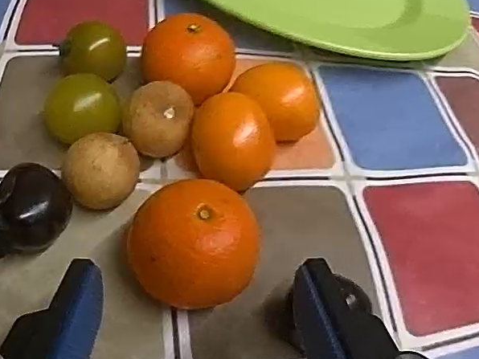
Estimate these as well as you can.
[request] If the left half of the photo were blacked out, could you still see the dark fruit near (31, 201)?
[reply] no
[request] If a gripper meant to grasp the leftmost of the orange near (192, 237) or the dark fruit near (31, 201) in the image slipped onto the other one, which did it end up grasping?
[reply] the orange
